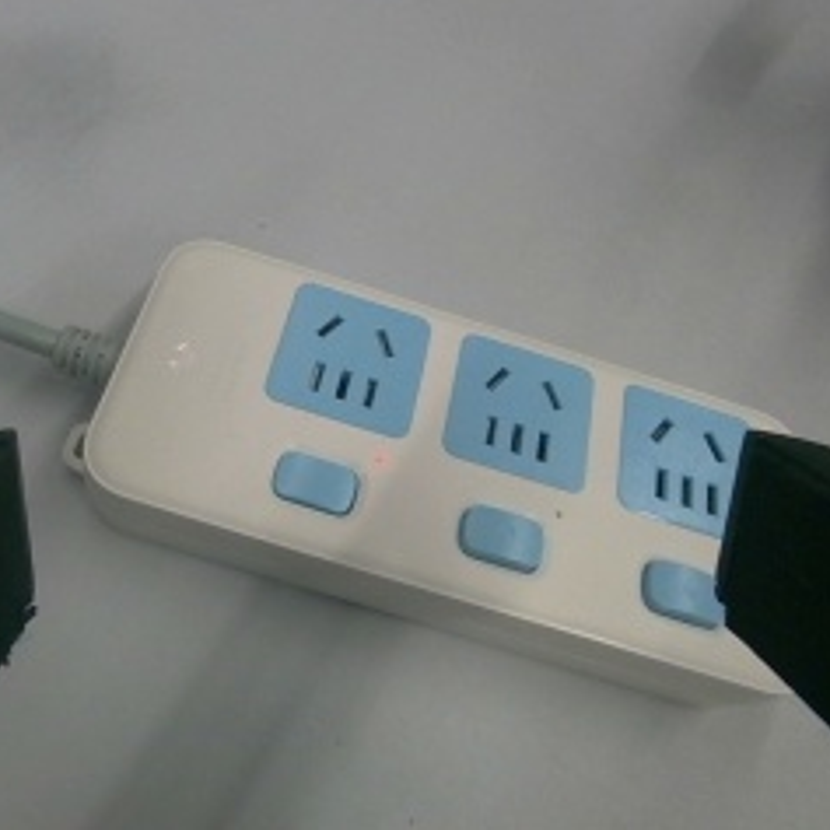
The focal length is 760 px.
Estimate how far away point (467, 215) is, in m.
0.245
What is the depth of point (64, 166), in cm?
23.1
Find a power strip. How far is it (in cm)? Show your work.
Pixel: (379, 453)
Opposite edges: (418, 618), (506, 333)
Size in the image = sqrt((506 - 418)^2 + (618 - 333)^2) = 298 px
Actual size: about 7.2 cm
Distance = focal length * actual size / size in the image = 760 * 7.2 / 298 = 18.4 cm
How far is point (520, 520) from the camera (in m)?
0.166
